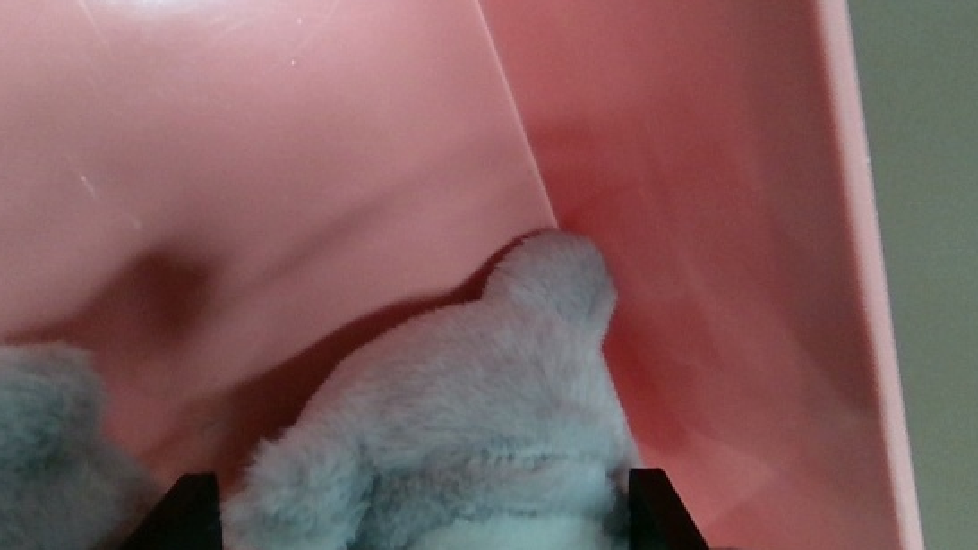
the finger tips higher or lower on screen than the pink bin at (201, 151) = lower
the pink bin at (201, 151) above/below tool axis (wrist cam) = up by 3.1 inches
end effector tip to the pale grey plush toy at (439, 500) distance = 1.4 inches
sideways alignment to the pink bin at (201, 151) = left by 1.9 inches
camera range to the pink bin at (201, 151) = 6.1 inches
